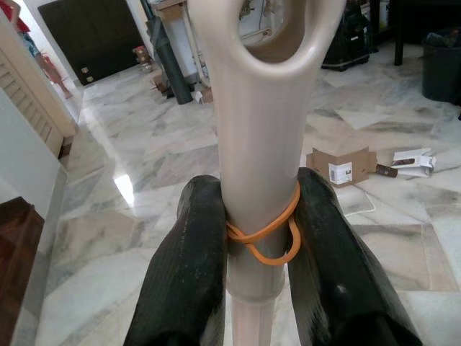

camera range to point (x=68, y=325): 986 mm
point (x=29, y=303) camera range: 1025 mm
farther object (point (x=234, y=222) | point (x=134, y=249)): Point (x=134, y=249)
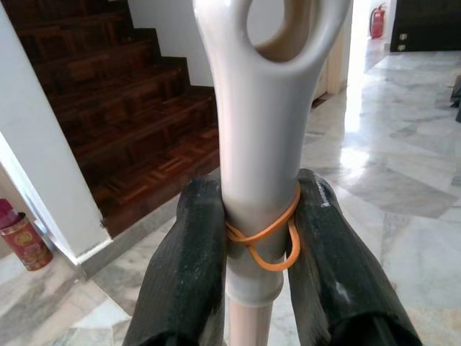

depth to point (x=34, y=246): 1154 mm
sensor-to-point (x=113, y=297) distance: 1027 mm
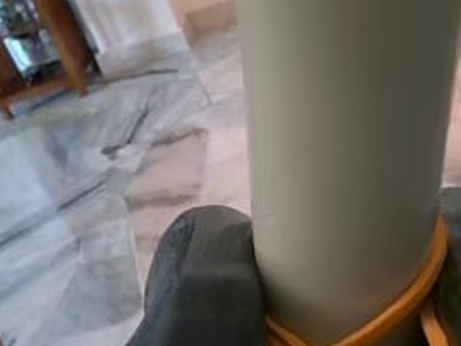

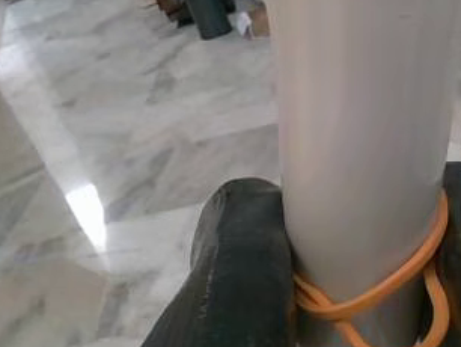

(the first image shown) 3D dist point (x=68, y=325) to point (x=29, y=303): 172 mm
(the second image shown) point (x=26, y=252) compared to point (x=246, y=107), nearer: Point (x=246, y=107)
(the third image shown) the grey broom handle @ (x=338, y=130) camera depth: 65 mm
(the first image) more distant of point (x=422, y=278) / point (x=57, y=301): Point (x=57, y=301)
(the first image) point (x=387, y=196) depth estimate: 1071 mm
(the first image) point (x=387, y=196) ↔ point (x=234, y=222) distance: 1149 mm
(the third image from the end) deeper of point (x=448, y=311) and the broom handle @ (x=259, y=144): Point (x=448, y=311)
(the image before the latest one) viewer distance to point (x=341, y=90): 64 mm
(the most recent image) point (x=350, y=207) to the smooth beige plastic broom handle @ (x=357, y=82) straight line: 15 mm
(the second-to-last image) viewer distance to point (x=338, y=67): 63 mm
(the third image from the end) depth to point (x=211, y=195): 77 mm
